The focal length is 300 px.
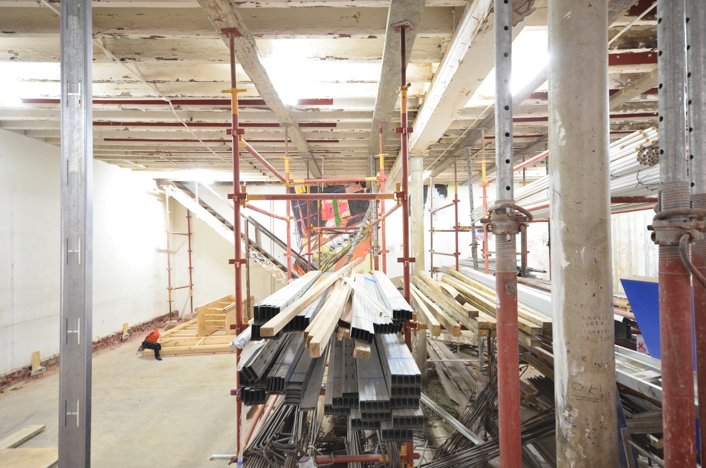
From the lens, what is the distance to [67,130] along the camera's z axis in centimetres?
169

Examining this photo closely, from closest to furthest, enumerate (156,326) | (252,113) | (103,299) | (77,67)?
(77,67) < (252,113) < (103,299) < (156,326)

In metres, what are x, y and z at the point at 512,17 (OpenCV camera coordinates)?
(1.08, -1.46, 2.03)

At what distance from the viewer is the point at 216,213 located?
30.3ft

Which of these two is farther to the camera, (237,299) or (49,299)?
(49,299)

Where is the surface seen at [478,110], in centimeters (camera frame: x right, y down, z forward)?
(178, -175, 425)

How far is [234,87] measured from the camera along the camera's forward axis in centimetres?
263

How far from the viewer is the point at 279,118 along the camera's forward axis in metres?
4.26

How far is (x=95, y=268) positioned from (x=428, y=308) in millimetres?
7253

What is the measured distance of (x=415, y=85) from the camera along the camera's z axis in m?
3.92

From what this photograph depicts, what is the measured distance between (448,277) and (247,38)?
15.0 feet

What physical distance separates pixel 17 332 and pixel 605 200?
25.9ft

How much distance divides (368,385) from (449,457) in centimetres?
144

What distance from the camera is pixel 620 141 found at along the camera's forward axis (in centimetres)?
288

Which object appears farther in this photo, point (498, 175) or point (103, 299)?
point (103, 299)

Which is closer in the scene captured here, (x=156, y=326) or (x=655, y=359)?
(x=655, y=359)

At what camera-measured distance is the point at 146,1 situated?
243cm

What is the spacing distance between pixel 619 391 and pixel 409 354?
207 centimetres

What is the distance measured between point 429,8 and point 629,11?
172 cm

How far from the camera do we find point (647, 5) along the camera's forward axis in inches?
99.3

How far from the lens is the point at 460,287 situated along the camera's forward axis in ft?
13.9

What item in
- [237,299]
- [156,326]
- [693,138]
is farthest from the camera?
[156,326]

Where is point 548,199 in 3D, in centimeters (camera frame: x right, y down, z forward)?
(267, -48, 409)
